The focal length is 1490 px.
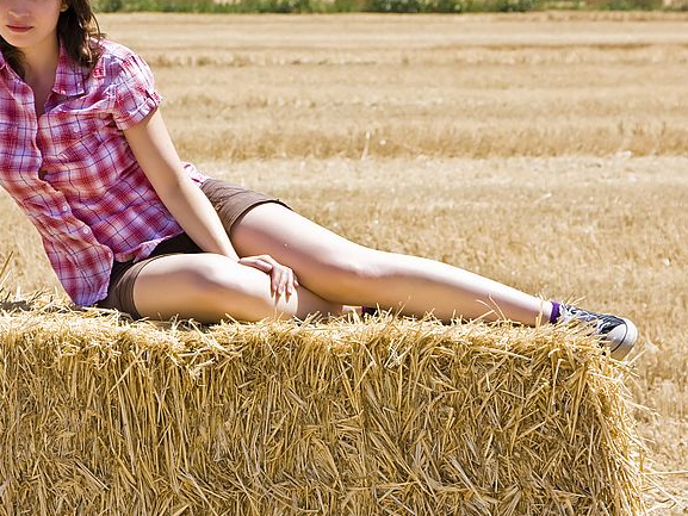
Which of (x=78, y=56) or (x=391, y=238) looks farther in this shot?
(x=391, y=238)

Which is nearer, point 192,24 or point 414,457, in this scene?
point 414,457

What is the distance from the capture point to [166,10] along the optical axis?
130 feet

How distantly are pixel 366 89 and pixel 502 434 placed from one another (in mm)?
15284

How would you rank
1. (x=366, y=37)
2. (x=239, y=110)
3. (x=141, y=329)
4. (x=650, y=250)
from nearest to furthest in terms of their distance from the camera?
(x=141, y=329) → (x=650, y=250) → (x=239, y=110) → (x=366, y=37)

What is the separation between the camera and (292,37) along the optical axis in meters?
29.4

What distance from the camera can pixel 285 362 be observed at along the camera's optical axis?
392cm

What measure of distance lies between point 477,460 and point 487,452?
0.03 m

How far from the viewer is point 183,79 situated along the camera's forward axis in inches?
794

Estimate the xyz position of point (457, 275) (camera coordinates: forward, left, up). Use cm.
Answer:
(417, -32, -5)

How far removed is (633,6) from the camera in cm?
4159

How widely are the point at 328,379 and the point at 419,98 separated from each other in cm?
1448

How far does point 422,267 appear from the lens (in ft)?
13.7

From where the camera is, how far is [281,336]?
3911mm

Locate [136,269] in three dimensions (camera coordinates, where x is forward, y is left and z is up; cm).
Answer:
(417, 58, -3)

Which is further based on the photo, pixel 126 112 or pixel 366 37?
pixel 366 37

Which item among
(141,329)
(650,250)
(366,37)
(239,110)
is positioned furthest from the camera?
(366,37)

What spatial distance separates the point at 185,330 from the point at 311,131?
10438 mm

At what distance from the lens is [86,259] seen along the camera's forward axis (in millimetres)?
4326

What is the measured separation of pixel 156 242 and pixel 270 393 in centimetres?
65

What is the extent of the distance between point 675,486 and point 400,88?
47.8ft

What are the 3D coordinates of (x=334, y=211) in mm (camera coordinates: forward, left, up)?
(9816, 63, 305)

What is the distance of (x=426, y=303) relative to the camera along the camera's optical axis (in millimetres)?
4161
